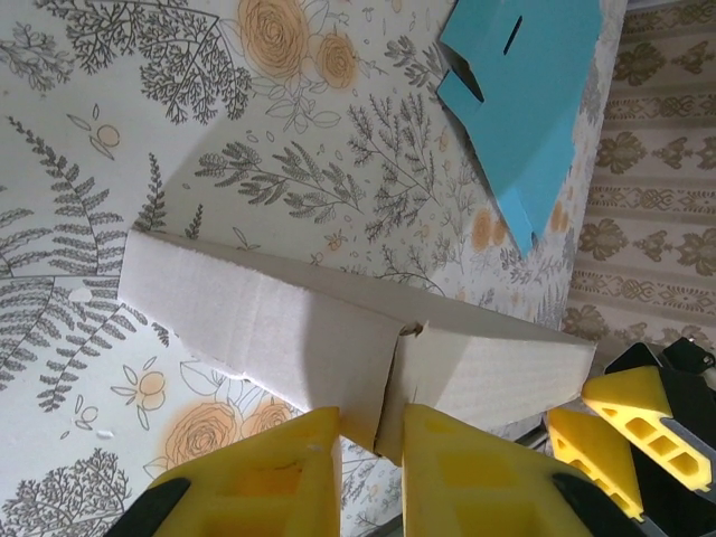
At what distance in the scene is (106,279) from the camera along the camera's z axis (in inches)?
6.40

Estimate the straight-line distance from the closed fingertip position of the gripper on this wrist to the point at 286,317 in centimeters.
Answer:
3.5

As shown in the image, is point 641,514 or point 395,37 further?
point 395,37

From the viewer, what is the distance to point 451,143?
1.094 ft

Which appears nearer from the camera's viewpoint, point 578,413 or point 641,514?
point 641,514

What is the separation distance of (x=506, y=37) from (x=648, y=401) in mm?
270

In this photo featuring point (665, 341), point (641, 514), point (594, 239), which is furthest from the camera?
point (594, 239)

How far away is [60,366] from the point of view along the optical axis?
0.510 ft

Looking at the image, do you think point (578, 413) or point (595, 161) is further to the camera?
point (595, 161)

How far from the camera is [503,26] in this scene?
323 mm

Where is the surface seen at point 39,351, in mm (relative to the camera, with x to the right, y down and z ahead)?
(-112, 29, 150)

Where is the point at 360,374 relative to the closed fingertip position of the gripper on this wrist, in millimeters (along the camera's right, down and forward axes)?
(-2, -12, 1)

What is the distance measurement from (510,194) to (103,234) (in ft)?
1.136

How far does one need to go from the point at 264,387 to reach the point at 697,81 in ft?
2.621

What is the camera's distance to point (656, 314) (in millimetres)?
639

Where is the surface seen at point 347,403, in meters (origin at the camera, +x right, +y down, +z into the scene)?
(-0.003, 0.030, 0.097)

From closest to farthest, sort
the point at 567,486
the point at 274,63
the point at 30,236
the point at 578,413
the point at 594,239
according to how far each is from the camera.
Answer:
the point at 567,486, the point at 30,236, the point at 274,63, the point at 578,413, the point at 594,239

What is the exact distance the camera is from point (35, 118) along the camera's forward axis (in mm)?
138

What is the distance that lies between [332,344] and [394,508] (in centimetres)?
32.6

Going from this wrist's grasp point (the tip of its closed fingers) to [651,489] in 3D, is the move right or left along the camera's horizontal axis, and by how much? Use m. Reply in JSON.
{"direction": "right", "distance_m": 0.158}

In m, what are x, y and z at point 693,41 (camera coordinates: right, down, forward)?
(0.495, -0.339, 0.646)

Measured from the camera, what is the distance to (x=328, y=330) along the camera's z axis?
4.00 inches

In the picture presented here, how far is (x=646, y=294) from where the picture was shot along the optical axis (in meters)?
0.650

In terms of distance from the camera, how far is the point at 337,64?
23.2 cm

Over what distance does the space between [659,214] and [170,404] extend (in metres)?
0.716

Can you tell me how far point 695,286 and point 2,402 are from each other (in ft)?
2.480

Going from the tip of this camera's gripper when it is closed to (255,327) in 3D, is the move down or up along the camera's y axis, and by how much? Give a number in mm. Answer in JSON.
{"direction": "up", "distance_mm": 19}
